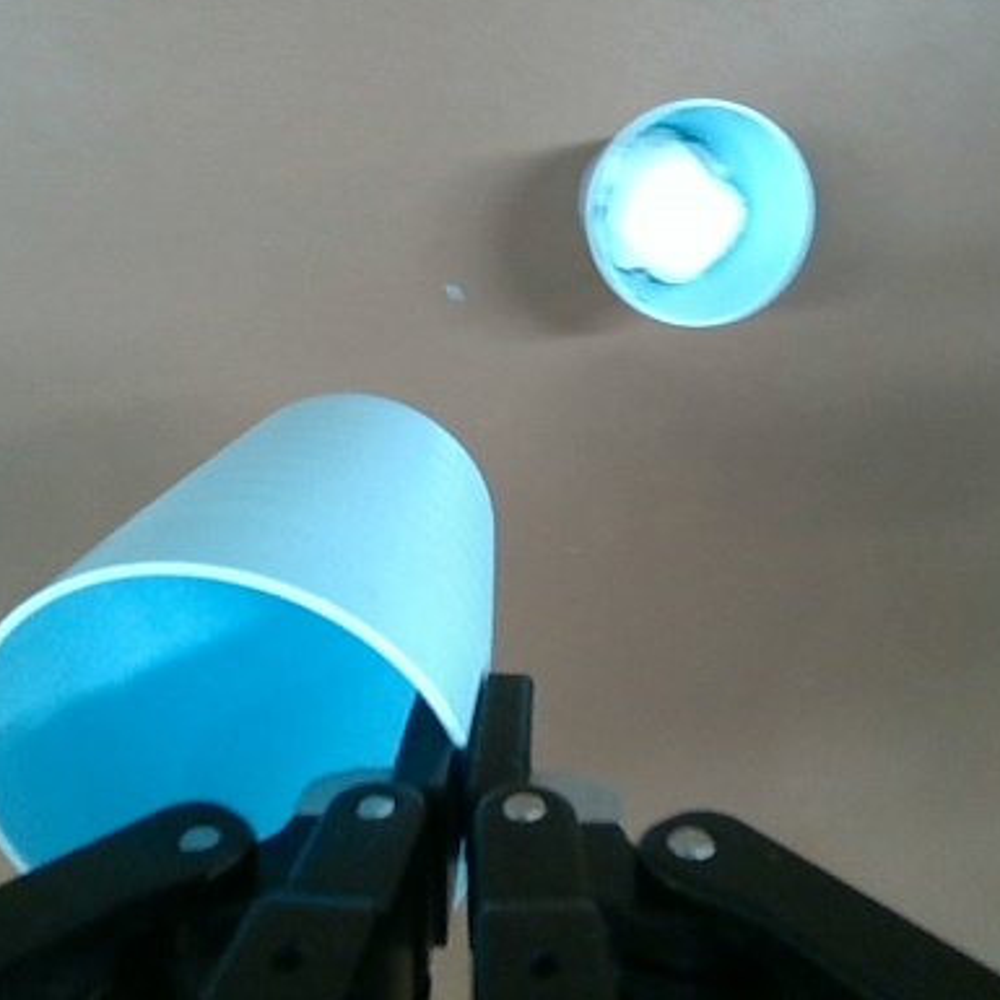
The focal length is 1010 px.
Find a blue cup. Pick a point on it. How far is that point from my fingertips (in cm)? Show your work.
Where the fingertips would meet: at (474, 768), depth ≈ 16.4 cm
Blue cup: at (700, 209), depth ≈ 39.6 cm
Forward = object depth − fingertip depth = 39.6 − 16.4 = 23.2 cm
Right of the fingertips ≈ 7.4 cm
Down from the fingertips ≈ -13.2 cm
Distance = √(forward² + right² + down²) = √(23.2² + 7.4² + (-13.2)²) = 27.7 cm
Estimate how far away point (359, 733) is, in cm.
20.1
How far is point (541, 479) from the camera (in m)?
0.445
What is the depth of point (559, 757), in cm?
48.0
